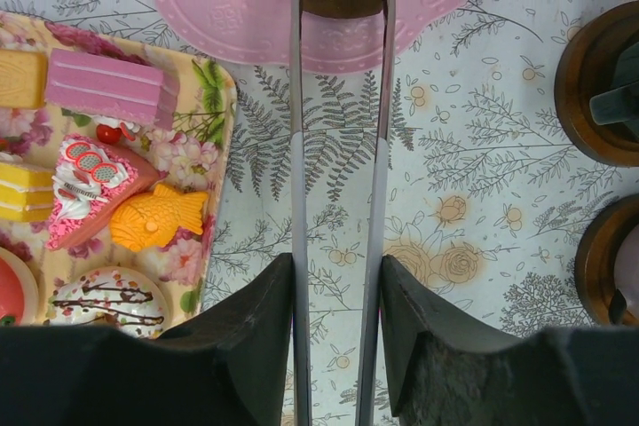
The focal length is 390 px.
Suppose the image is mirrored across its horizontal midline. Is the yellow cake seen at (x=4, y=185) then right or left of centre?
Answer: left
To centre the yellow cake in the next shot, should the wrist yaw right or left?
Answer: left
